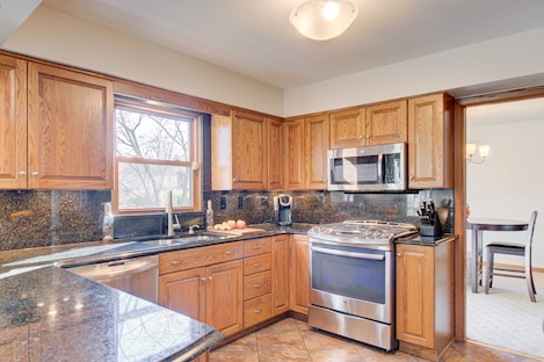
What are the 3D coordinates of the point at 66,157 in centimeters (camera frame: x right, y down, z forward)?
(-137, -15, 222)

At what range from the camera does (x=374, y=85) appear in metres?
3.33

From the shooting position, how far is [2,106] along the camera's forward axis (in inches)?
78.0

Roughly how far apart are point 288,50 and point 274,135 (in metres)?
1.14

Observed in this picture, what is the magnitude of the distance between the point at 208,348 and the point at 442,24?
262cm

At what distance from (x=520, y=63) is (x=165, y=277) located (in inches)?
120

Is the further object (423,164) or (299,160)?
(299,160)

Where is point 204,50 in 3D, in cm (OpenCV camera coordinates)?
(-57, -108, 289)

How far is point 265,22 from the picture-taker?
2419 mm

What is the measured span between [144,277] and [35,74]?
1461 mm

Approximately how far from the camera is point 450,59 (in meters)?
2.92

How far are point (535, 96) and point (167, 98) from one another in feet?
9.92

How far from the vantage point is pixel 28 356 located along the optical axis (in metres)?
0.72

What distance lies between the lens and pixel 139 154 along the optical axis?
2960 millimetres

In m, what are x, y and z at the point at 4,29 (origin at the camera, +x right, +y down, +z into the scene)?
(-1.39, -0.78, 1.76)

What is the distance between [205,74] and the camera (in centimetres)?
315

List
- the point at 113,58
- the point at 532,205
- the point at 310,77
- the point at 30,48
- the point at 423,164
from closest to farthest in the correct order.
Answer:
the point at 30,48
the point at 113,58
the point at 423,164
the point at 310,77
the point at 532,205

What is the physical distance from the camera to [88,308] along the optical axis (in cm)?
106

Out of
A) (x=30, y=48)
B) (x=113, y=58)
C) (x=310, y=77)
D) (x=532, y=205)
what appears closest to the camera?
(x=30, y=48)

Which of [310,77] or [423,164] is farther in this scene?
[310,77]

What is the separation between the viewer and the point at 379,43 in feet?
9.14

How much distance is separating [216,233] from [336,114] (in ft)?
5.71
